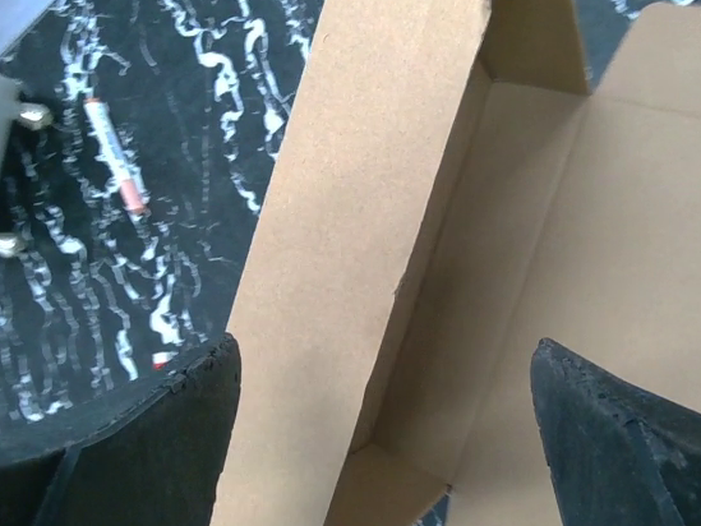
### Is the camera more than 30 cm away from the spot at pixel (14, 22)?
Yes

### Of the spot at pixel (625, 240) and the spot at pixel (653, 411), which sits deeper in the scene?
spot at pixel (625, 240)

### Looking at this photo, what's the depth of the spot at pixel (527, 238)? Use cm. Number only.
32.5

